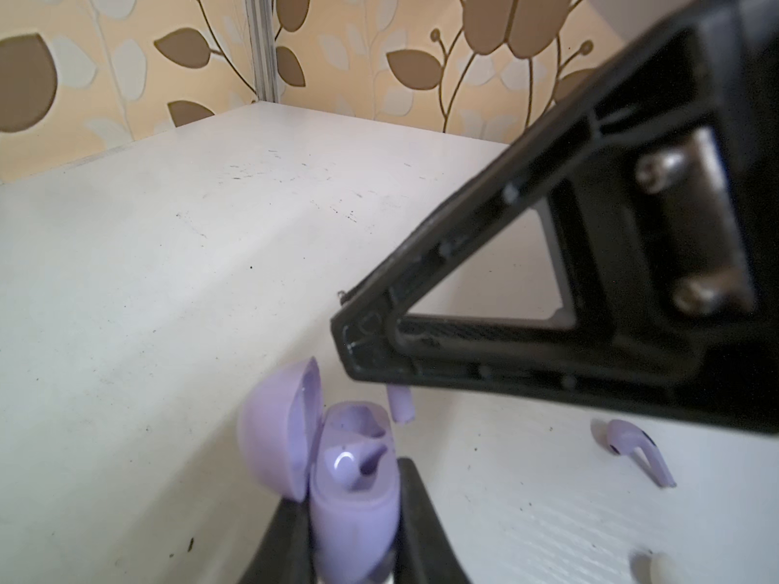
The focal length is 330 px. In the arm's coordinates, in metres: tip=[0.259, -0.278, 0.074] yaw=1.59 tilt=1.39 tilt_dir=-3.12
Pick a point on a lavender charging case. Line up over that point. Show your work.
Lavender charging case: at (325, 457)
Where the gripper would land: (356, 475)
Error right in the image ~ -0.008 m
Error up in the image ~ -0.003 m
Image right, in the arm's axes = (cos(yaw), sin(yaw)) = (cos(1.59), sin(1.59)) = (-0.019, 1.000)
Image up, in the arm's axes = (-sin(yaw), cos(yaw)) = (-1.000, -0.019)
Move = error right * image right + error up * image up = -0.008 * (-0.019, 1.000) + (-0.003) * (-1.000, -0.019) = (0.003, -0.008) m
Target = tip + move = (0.259, -0.278) + (0.003, -0.008) = (0.262, -0.286) m
Distance to move = sqrt(0.003**2 + (-0.008)**2) = 0.009 m
Lined up already (within 0.02 m)? 0.009 < 0.02, so yes
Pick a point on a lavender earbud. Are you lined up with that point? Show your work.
Lavender earbud: at (627, 436)
Where the gripper would land: (356, 475)
Error right in the image ~ 0.137 m
Error up in the image ~ 0.044 m
Image right, in the arm's axes = (cos(yaw), sin(yaw)) = (cos(1.59), sin(1.59)) = (-0.019, 1.000)
Image up, in the arm's axes = (-sin(yaw), cos(yaw)) = (-1.000, -0.019)
Move = error right * image right + error up * image up = 0.137 * (-0.019, 1.000) + 0.044 * (-1.000, -0.019) = (-0.047, 0.136) m
Target = tip + move = (0.259, -0.278) + (-0.047, 0.136) = (0.212, -0.142) m
Distance to move = sqrt((-0.047)**2 + 0.136**2) = 0.144 m
Lined up (within 0.02 m)? 0.144 >= 0.02, so no
